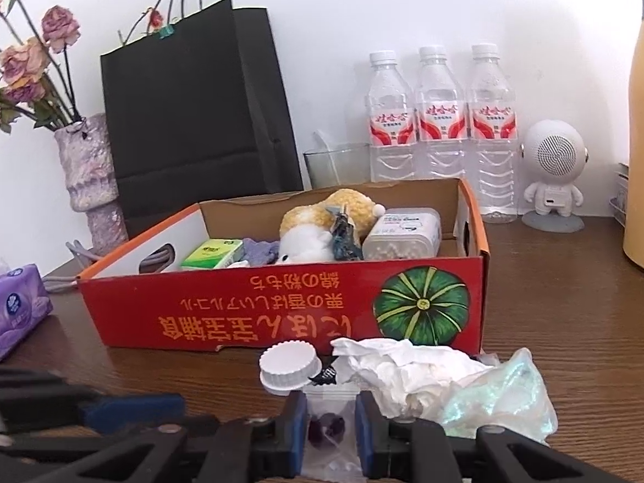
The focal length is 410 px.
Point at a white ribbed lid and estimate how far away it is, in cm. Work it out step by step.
Location: (288, 365)
Opposite edges: (260, 380), (316, 352)
Size in the image = sqrt((316 - 260)^2 + (380 - 352)^2) = 63 px
Physical size ≈ 3.9 cm
Distance from the camera = focal length * physical size / size in the image = 410 * 3.9 / 63 = 25.4 cm
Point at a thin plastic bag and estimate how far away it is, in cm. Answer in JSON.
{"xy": [330, 445], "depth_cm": 12.3}
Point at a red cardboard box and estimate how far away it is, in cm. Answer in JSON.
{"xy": [431, 301], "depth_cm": 23.4}
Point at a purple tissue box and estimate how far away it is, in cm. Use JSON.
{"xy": [13, 303], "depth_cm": 36.3}
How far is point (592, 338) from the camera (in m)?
0.242
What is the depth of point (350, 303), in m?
0.248
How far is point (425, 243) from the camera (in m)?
0.344
